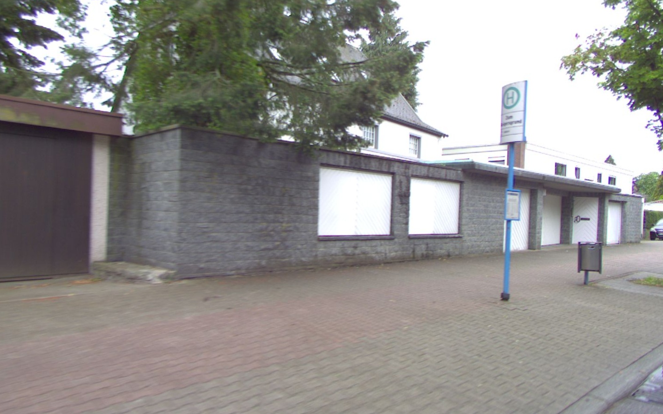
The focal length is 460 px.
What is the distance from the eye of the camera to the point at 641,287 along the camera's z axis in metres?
9.83

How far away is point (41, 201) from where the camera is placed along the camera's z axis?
287 inches

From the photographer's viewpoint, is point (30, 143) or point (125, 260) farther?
point (125, 260)

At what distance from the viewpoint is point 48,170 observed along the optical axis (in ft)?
24.2

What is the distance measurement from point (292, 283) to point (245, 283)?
0.76 meters

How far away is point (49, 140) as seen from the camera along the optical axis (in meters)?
7.36

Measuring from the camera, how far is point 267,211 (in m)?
8.35

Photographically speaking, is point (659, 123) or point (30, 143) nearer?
point (30, 143)

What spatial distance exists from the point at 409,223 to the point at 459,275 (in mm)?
2066

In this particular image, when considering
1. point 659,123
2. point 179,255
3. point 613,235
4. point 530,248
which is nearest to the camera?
point 179,255

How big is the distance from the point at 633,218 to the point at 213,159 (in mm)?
23261

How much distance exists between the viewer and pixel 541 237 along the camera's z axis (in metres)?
19.0

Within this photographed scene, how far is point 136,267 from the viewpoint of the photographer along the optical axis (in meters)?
7.39

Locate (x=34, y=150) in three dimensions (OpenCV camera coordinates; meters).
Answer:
(-4.85, -0.89, 7.22)

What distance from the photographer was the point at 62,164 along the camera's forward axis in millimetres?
7517

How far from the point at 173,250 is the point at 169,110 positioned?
2195mm

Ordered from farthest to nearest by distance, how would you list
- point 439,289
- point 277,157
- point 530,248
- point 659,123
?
point 530,248 → point 659,123 → point 277,157 → point 439,289

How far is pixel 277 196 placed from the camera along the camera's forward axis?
8525 mm

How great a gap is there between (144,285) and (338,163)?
460 centimetres

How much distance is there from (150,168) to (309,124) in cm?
286

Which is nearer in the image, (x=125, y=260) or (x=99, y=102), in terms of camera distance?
(x=125, y=260)

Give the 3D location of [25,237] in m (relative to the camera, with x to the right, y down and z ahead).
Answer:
(-4.97, 0.46, 7.16)

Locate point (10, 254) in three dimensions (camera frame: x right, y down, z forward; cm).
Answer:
(-511, 73, 700)
